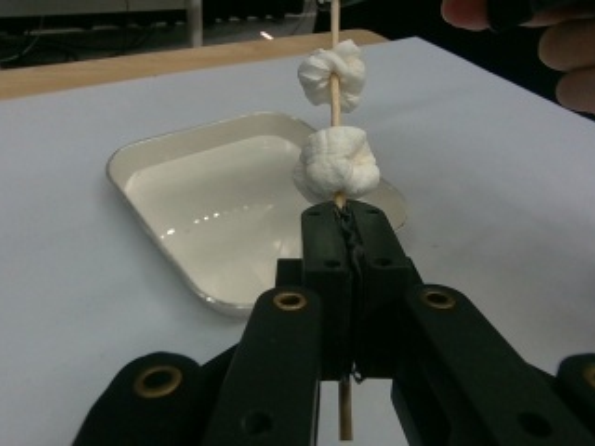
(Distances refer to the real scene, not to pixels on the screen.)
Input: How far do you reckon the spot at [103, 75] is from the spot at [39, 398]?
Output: 333 mm
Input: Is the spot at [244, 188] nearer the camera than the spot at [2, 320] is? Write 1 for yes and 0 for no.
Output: 0
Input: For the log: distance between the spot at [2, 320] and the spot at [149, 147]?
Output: 132 mm
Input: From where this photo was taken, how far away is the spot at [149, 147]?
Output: 267 mm
